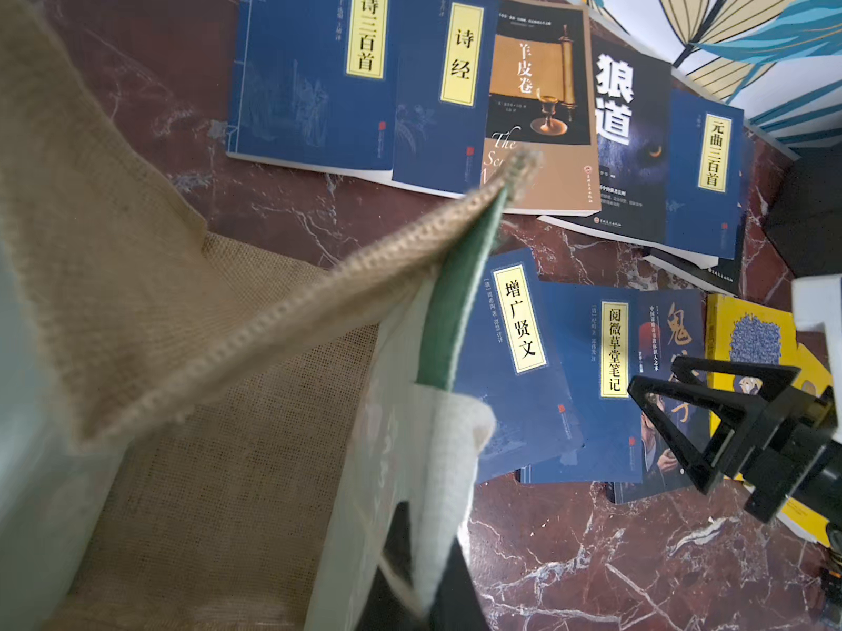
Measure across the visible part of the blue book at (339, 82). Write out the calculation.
Real span ≈ 21.3 cm
Opposite edges: (233, 71), (487, 98)
Span in pixels = √((487 − 233)² + (98 − 71)²) = 255 px
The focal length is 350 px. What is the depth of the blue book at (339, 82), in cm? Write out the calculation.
Depth = focal length × real span ÷ span in pixels = 350 × 21.3 ÷ 255 = 29.2 cm
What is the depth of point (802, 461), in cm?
19.9
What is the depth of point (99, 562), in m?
0.225
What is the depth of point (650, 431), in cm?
39.4
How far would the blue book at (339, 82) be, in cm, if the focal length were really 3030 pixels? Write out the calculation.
Depth = focal length × real span ÷ span in pixels = 3030 × 21.3 ÷ 255 = 253.1 cm
